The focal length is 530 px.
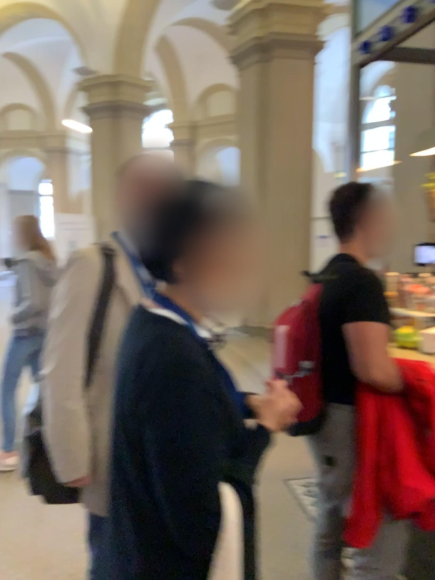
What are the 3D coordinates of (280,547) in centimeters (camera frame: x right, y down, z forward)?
(30, 124, 256)

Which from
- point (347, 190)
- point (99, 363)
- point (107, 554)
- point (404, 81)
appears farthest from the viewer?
point (404, 81)

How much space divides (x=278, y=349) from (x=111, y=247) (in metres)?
0.68

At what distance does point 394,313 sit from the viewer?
2.68 meters

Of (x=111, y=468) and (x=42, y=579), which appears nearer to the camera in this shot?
(x=111, y=468)

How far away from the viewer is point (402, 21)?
7.70 ft

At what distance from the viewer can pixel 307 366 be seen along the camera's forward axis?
168cm

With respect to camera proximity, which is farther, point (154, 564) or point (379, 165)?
point (379, 165)

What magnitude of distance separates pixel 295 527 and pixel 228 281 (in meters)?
2.21

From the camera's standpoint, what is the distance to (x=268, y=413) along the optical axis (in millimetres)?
1065

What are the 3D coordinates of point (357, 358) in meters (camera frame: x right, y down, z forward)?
(0.42, 0.21, 1.60)

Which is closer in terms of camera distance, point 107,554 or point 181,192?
point 181,192

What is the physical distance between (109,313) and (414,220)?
113 inches

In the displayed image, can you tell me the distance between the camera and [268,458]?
3.51 metres

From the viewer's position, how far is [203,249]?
3.00 feet

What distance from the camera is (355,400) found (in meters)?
1.70

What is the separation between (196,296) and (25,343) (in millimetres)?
2808

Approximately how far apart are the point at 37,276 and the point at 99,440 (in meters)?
2.21

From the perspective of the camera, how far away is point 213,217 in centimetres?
90

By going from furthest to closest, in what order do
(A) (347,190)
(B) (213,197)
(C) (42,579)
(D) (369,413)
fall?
1. (C) (42,579)
2. (A) (347,190)
3. (D) (369,413)
4. (B) (213,197)

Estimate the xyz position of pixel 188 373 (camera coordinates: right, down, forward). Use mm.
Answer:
(-46, 135, 857)

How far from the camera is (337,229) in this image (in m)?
1.85

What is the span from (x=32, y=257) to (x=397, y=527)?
277cm
